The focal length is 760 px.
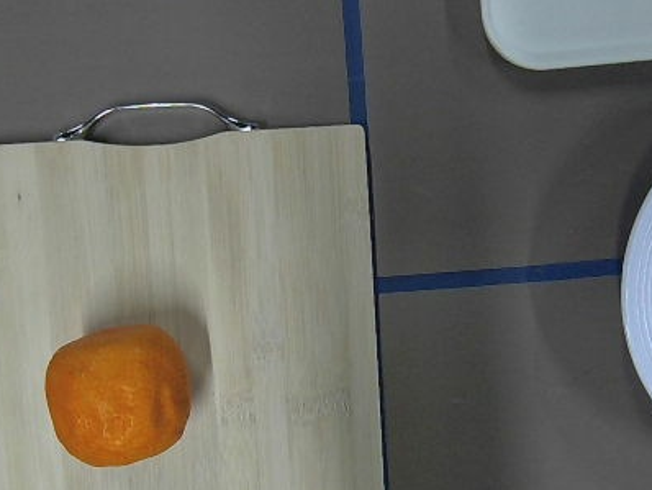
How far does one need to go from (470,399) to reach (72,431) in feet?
0.758

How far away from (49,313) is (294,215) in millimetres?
155

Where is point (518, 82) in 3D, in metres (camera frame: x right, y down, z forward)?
(0.113, -0.095, 0.450)

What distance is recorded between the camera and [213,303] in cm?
44.7

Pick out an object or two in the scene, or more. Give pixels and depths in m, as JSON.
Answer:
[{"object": "orange", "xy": [120, 395], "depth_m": 0.380}]

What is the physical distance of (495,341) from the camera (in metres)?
0.460

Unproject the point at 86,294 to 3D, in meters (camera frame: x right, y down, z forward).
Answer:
(-0.141, 0.029, 0.445)

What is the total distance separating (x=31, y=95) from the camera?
0.446 meters

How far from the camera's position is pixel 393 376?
459mm

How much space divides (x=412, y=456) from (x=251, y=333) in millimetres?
125

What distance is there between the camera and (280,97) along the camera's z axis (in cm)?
44.8

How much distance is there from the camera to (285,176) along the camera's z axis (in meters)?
0.445

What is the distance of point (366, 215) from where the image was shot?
446mm

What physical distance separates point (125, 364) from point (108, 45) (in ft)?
0.618

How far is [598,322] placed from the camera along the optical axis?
0.461 m
